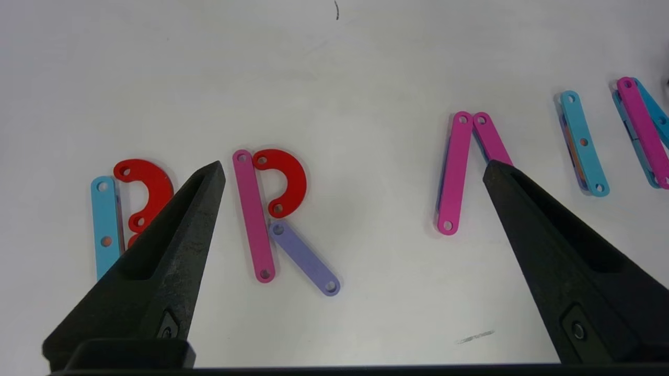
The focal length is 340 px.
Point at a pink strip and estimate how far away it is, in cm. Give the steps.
Location: (242, 158)
Endpoints: (240, 149), (267, 282)
Size in the image = √((267 − 240)² + (282 − 149)²) = 136 px
Physical size ≈ 13.0 cm
Depth = focal length × physical size ÷ size in the image = 340 × 13.0 ÷ 136 = 32.5 cm
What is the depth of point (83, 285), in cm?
30.0
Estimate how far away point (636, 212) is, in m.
0.355
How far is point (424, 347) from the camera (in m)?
0.307
